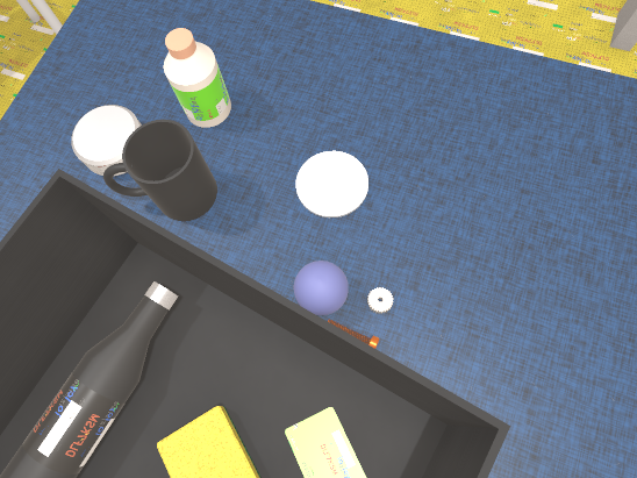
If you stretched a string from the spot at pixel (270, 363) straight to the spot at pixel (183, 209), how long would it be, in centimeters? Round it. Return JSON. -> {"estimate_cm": 20}
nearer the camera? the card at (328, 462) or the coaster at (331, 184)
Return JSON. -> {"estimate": "card"}
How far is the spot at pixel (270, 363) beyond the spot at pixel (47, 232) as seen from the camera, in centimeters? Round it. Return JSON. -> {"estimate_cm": 9}
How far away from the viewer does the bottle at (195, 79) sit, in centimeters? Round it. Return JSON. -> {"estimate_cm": 53}
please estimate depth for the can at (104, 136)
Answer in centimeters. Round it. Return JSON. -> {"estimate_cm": 57}
